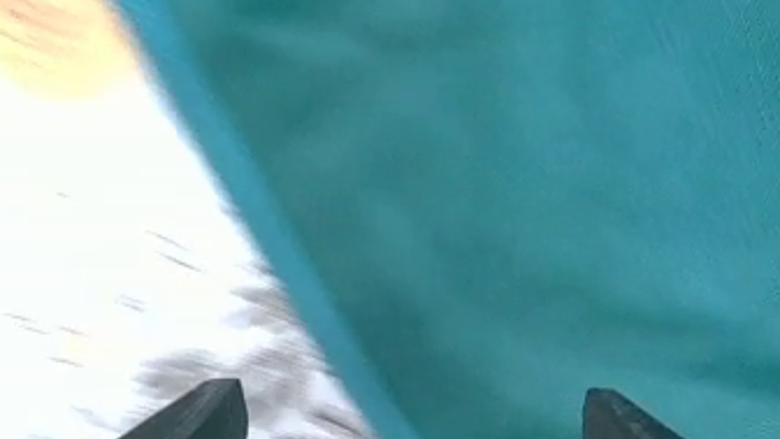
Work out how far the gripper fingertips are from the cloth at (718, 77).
9.0 centimetres
